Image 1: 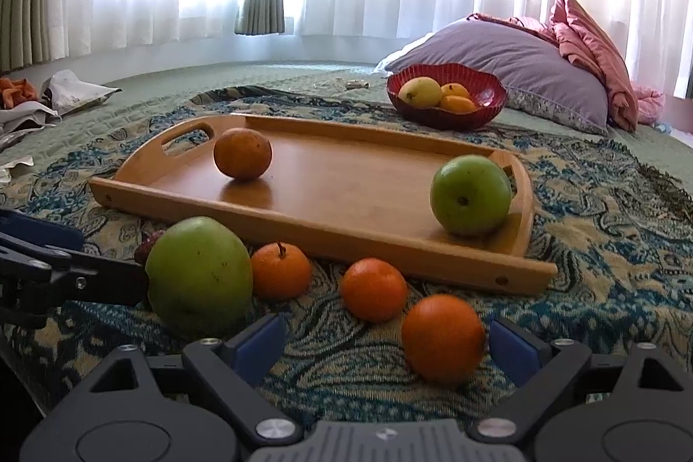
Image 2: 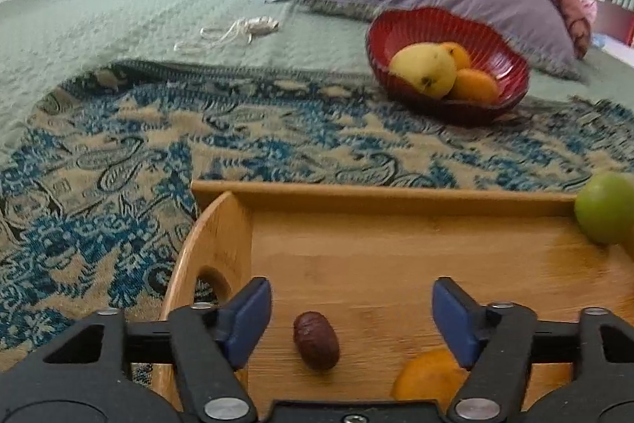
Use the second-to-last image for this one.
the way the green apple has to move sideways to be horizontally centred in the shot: left.
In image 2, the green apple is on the right.
